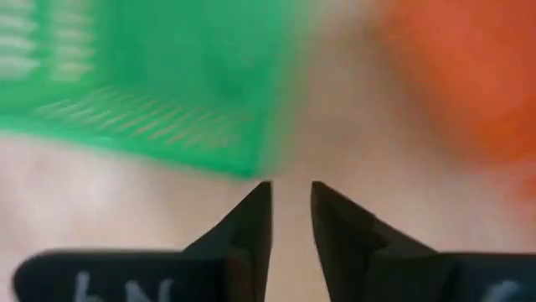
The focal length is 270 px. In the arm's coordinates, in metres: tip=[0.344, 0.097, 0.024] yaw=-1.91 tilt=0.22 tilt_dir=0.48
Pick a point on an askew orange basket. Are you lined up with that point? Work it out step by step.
Askew orange basket: at (461, 42)
Spot straight below the gripper: (298, 175)
Gap right in the picture: about 0.069 m
Gap up in the picture: about 0.064 m
Picture right, in the arm's axes = (cos(yaw), sin(yaw)) = (cos(-1.91), sin(-1.91)) = (-0.333, -0.943)
Picture up, in the arm's axes = (-sin(yaw), cos(yaw)) = (0.943, -0.333)
Move = gap right * picture right + gap up * picture up = 0.069 * (-0.333, -0.943) + 0.064 * (0.943, -0.333) = (0.037, -0.086) m
New position = tip + move = (0.344, 0.097) + (0.037, -0.086) = (0.381, 0.011) m
Distance to move = sqrt(0.037^2 + (-0.086)^2) = 0.094 m
Lined up (within 0.02 m)? 0.094 >= 0.02, so no
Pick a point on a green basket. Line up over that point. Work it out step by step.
Green basket: at (140, 76)
Spot straight below the gripper: (298, 175)
Gap right in the picture: about -0.082 m
Gap up in the picture: about 0.049 m
Picture right, in the arm's axes = (cos(yaw), sin(yaw)) = (cos(-1.91), sin(-1.91)) = (-0.333, -0.943)
Picture up, in the arm's axes = (-sin(yaw), cos(yaw)) = (0.943, -0.333)
Move = gap right * picture right + gap up * picture up = -0.082 * (-0.333, -0.943) + 0.049 * (0.943, -0.333) = (0.074, 0.061) m
New position = tip + move = (0.344, 0.097) + (0.074, 0.061) = (0.418, 0.158) m
Distance to move = sqrt(0.074^2 + 0.061^2) = 0.096 m
Lined up to begin with (within 0.02 m)? 0.096 >= 0.02, so no
